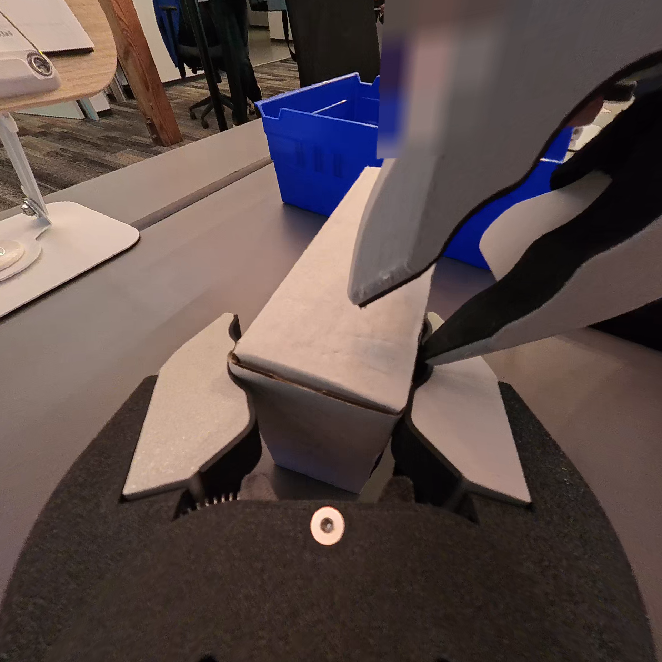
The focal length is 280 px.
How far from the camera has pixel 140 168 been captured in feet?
1.386

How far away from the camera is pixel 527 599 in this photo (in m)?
0.042

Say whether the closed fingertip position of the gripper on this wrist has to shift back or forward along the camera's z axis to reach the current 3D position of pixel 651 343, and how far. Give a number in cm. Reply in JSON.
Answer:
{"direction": "forward", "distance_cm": 7.1}

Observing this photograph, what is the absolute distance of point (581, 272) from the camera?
0.201ft

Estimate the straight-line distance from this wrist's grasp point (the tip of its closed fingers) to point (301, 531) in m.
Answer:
0.105

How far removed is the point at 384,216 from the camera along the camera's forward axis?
0.197 ft

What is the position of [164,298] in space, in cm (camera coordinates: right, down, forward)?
(-14.6, -2.9, 24.4)

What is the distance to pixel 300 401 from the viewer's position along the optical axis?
8.4 centimetres

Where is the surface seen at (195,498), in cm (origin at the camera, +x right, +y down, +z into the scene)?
(-3.0, 3.7, 6.1)

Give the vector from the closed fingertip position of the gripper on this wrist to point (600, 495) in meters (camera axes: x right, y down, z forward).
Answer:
(0.149, 0.098, 0.008)

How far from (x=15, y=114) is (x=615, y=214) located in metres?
5.231

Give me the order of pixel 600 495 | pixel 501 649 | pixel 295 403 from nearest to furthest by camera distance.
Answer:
pixel 501 649, pixel 295 403, pixel 600 495

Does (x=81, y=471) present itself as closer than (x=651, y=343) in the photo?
Yes

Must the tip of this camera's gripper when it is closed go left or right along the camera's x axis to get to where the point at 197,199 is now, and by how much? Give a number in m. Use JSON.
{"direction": "left", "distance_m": 0.175}

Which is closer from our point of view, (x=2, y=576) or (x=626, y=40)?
(x=626, y=40)

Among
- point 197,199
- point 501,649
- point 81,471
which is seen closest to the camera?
point 501,649

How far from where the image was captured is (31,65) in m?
0.182

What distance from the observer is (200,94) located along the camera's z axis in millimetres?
3586

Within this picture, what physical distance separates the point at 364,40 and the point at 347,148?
53.07 inches

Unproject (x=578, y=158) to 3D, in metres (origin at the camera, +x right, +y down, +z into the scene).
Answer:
(0.076, -0.053, 0.086)

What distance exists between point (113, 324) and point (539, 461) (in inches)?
10.91

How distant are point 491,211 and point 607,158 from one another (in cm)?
17.4

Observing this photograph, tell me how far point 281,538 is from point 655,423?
25.4 centimetres

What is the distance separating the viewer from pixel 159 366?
0.199m

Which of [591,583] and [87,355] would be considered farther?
[87,355]

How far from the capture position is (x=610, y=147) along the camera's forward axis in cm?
7.3

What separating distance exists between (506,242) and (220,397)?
0.111 m
